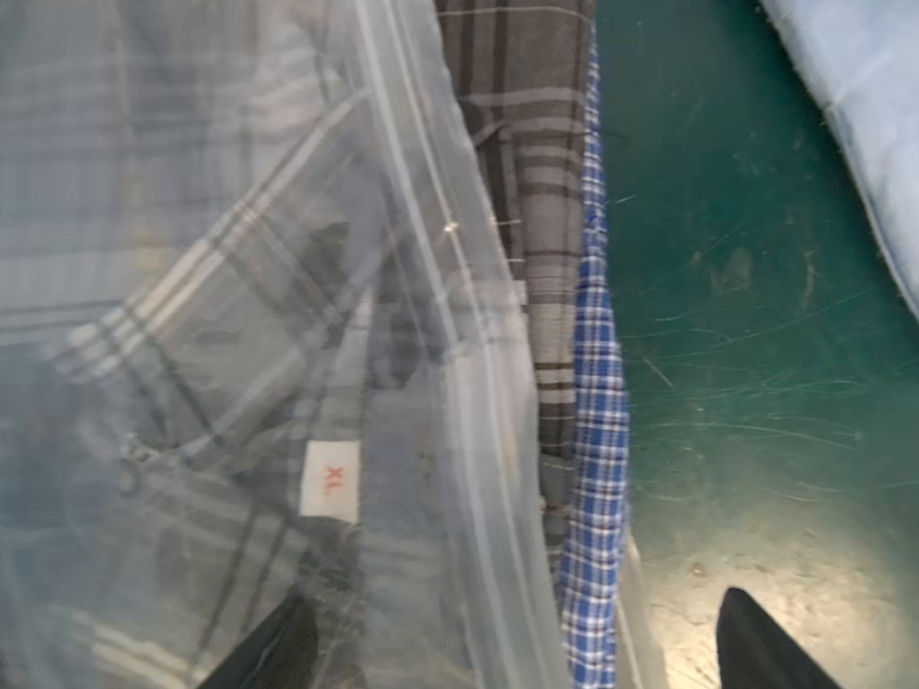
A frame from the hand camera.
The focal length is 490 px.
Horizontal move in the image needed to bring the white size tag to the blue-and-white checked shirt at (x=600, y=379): right.
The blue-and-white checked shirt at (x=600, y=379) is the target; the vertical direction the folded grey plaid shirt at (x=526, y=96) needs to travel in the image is down.
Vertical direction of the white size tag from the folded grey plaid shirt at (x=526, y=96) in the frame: down
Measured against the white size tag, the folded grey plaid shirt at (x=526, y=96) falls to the right in the image.
